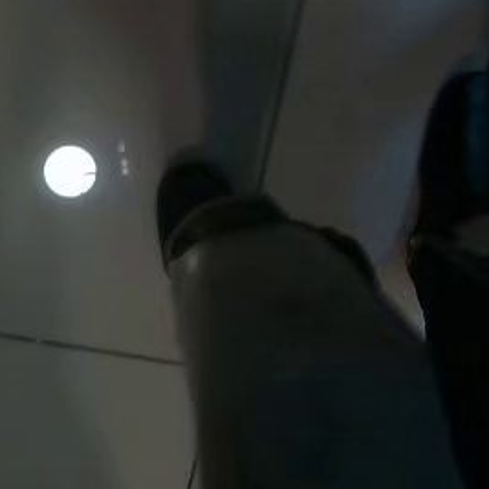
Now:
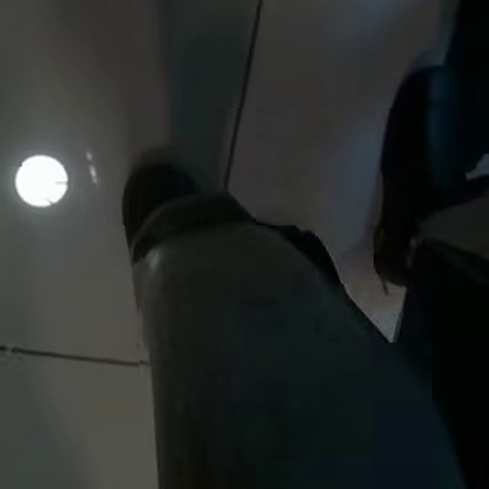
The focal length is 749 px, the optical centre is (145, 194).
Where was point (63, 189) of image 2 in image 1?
[92, 180]
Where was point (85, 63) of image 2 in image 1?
[122, 57]
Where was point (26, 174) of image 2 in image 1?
[54, 165]
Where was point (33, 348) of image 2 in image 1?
[61, 341]
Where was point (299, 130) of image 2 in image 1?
[336, 131]
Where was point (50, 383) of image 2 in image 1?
[76, 376]
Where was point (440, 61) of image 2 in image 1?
[483, 65]
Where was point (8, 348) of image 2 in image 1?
[36, 340]
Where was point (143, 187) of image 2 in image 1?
[176, 183]
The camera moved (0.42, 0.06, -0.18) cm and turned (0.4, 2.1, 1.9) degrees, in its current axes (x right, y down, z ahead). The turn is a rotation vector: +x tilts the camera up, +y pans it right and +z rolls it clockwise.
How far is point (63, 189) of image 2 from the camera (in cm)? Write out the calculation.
Same point in image 1: (92, 180)
Lens distortion: small
Corrected for the turn = (92, 180) rotated by (-0.4, -2.1, -1.9) degrees = (64, 187)
Disparity in y = 187 - 189 = -2 px, too small to triangulate
Estimated depth ≈ 60.2 cm
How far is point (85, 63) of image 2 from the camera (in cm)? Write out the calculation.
Same point in image 1: (122, 57)
Lens distortion: small
Corrected for the turn = (122, 57) rotated by (-0.4, -2.1, -1.9) degrees = (90, 63)
Disparity in x = 90 - 85 = 5 px, too small to triangulate
Estimated depth ≈ 58.8 cm
